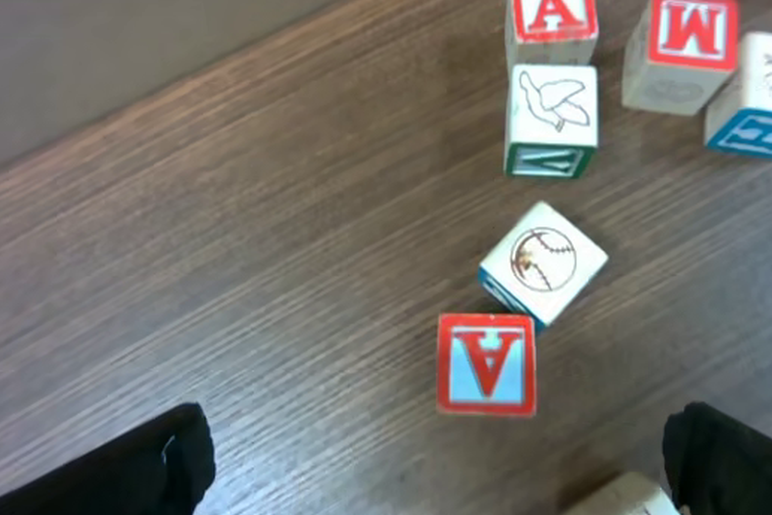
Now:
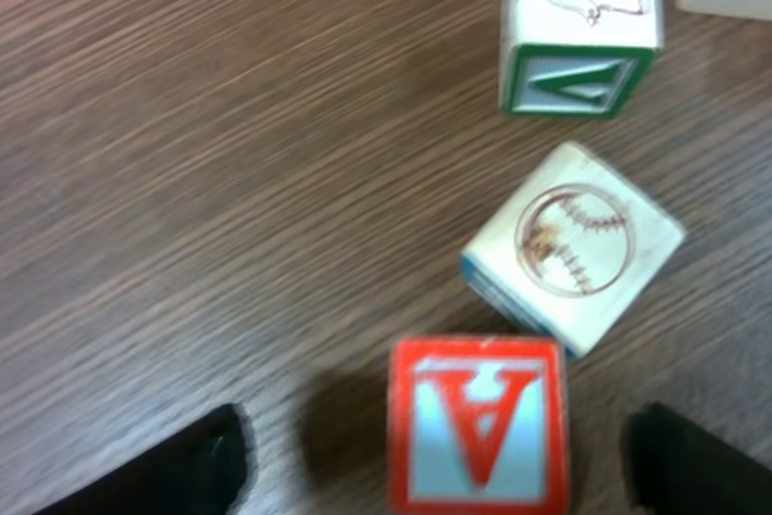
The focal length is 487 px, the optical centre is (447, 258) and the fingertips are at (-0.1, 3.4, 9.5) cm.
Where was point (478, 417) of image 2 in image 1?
[486, 358]
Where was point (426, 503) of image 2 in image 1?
[459, 404]
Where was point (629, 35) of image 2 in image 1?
[580, 138]
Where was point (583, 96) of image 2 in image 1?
[556, 167]
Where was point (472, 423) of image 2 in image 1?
[483, 361]
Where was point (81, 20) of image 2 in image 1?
[224, 106]
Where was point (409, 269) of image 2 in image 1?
[442, 276]
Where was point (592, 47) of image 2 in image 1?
[558, 144]
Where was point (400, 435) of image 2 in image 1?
[443, 367]
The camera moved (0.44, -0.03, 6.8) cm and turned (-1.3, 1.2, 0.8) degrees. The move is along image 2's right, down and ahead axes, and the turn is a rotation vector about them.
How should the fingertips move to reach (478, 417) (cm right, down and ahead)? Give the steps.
Same point in image 1: (486, 358)
Lens distortion: small
Corrected for the turn = (486, 358) rotated by (1.3, -1.2, -0.8) degrees = (477, 346)
Shift in y = 346 - 417 = -71 px
Pixels from centre = 346 - 258 = 88 px
Depth = (focal length · move down - pixels from centre · move ahead) / shift = (487 · (-0.03) - 88 · 6.8) / (-71) = (-14.61 - 598.4) / (-71) = -613.01 / (-71) = 8.6 cm
Right of the camera = (x - centre x) · depth / focal length = (478 - 447) · 8.6 / 487 = 0.5 cm
Down from the camera = (y - centre y) · depth / focal length = (417 - 258) · 8.6 / 487 = 2.8 cm
From the fingertips = (right, down, depth) - fingertips = (0.5, 2.8, 8.6) - (-0.1, 3.4, 9.5) = (0.6, -0.6, -0.9) cm
Would closing now pinch that exact spot? yes
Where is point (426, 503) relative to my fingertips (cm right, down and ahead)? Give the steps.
Same point in image 1: (459, 404)
Lens distortion: small
Corrected for the turn = (459, 404) rotated by (1.3, -1.2, -0.8) degrees = (451, 392)
Shift in y = 392 - 503 = -111 px
Pixels from centre = 392 - 258 = 134 px
Depth = (focal length · move down - pixels from centre · move ahead) / shift = (487 · (-0.03) - 134 · 6.8) / (-111) = (-14.61 - 911.2) / (-111) = -925.81 / (-111) = 8.3 cm
Right of the camera = (x - centre x) · depth / focal length = (426 - 447) · 8.3 / 487 = -0.4 cm
Down from the camera = (y - centre y) · depth / focal length = (503 - 258) · 8.3 / 487 = 4.2 cm
From the fingertips = (right, down, depth) - fingertips = (-0.4, 4.2, 8.3) - (-0.1, 3.4, 9.5) = (-0.3, 0.8, -1.2) cm
Would closing now pinch that exact spot? yes
